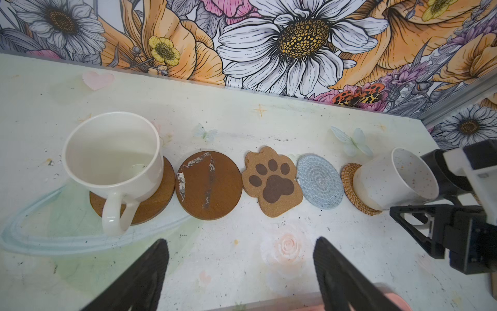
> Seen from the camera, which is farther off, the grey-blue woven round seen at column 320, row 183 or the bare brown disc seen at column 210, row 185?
The grey-blue woven round.
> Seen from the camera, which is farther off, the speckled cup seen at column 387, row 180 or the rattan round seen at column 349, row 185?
The rattan round.
